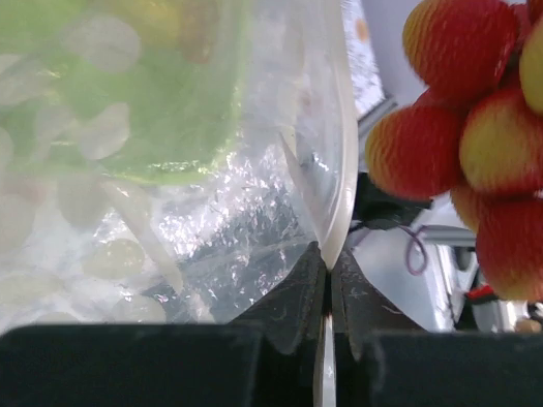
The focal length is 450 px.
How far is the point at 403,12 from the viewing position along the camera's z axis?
0.713m

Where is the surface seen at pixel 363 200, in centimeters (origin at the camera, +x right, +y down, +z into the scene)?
(11.0, -0.3, 52.0)

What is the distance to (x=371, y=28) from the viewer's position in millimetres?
750

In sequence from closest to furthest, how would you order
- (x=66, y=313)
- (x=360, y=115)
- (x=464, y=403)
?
(x=464, y=403)
(x=66, y=313)
(x=360, y=115)

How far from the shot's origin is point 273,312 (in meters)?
0.086

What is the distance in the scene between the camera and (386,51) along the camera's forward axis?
0.760 meters

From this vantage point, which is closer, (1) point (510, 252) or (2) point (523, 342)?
(2) point (523, 342)

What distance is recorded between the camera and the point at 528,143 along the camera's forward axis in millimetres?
118

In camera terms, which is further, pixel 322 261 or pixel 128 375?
pixel 322 261

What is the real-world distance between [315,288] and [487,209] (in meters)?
0.075

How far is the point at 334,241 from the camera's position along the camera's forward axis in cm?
13.2

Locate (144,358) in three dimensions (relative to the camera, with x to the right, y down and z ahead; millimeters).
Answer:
(-9, 11, 34)

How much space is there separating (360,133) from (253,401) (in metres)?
0.690

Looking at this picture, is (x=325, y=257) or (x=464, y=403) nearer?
(x=464, y=403)

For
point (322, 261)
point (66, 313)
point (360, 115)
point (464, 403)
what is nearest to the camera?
point (464, 403)

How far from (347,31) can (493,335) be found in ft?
2.327

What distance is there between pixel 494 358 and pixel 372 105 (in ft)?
2.447

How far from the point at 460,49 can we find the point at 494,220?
0.183ft

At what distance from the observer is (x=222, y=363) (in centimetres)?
3.3

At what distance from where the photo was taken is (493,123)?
0.123 meters

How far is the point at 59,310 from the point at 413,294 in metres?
0.661

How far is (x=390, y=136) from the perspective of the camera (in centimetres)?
14.5

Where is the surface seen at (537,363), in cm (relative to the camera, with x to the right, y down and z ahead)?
(1.9, 1.2, 3.0)
